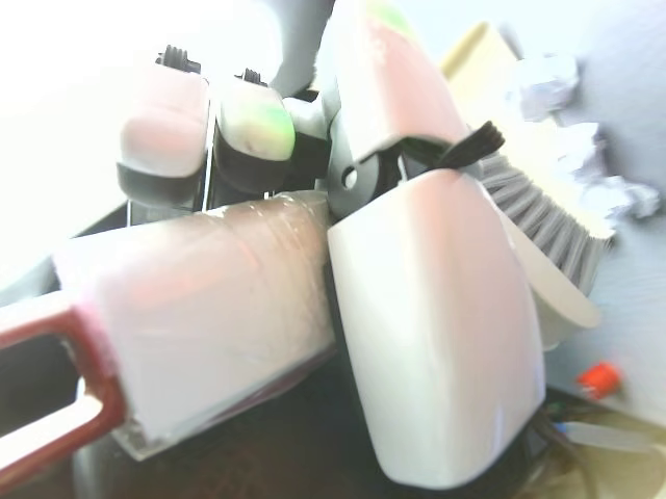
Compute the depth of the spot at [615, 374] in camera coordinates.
Somewhere near 12.9in.
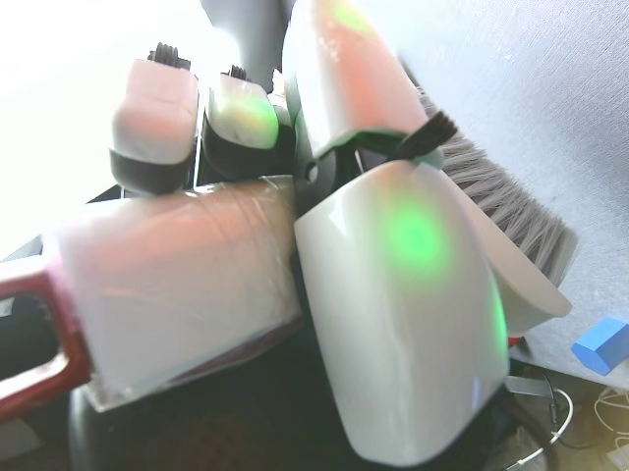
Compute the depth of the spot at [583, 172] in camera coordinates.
Somewhere near 7.4in.
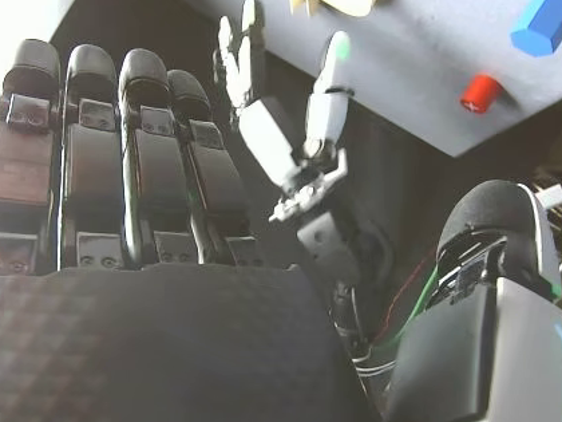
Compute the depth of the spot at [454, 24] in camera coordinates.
Somewhere near 16.8in.
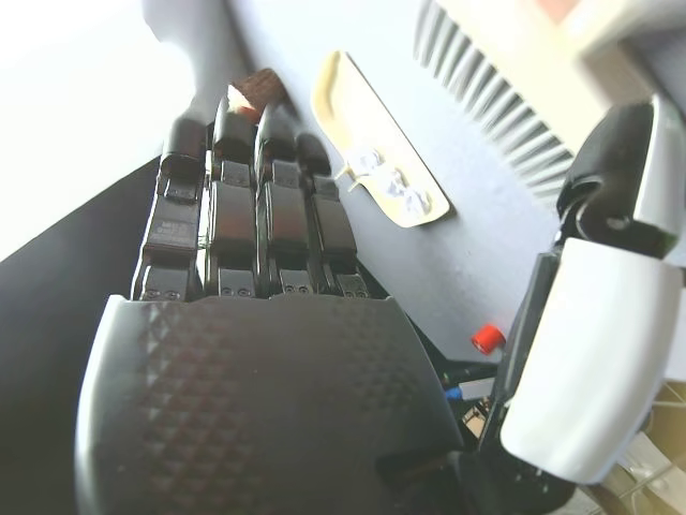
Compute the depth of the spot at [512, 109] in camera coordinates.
Somewhere near 7.9in.
